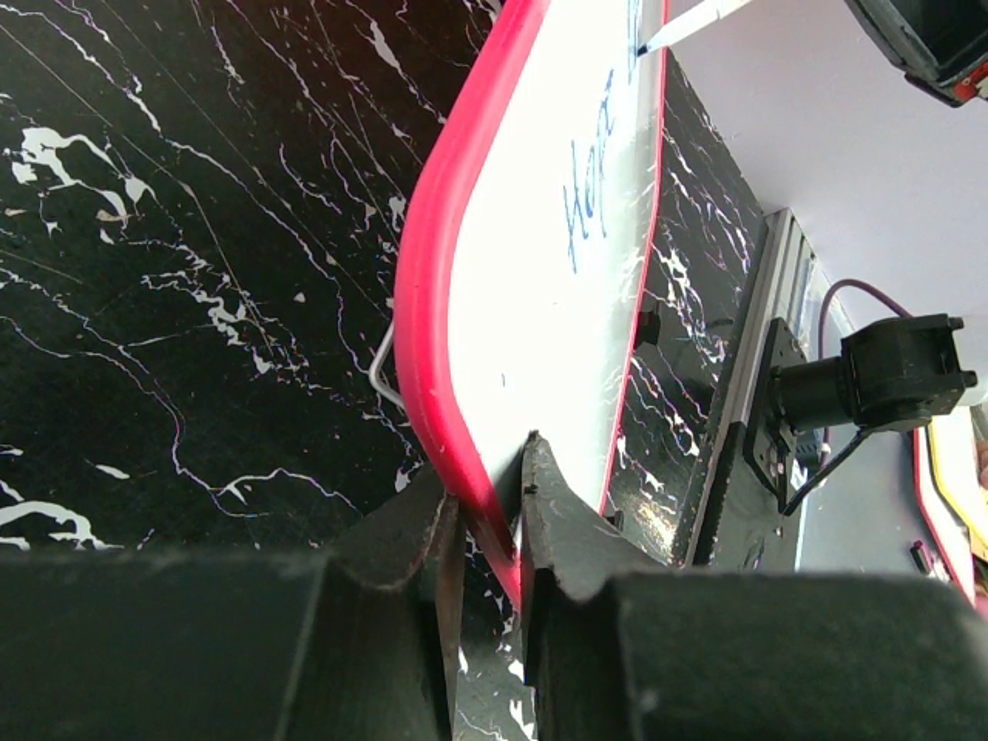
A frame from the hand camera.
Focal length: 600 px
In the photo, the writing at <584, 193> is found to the right of the gripper.
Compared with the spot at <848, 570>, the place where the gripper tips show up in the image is higher.
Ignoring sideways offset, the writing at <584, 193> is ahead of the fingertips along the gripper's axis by 8 cm.
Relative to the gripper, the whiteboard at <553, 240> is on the right.
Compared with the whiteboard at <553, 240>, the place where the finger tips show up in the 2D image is lower.
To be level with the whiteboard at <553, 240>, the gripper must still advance 4 cm.
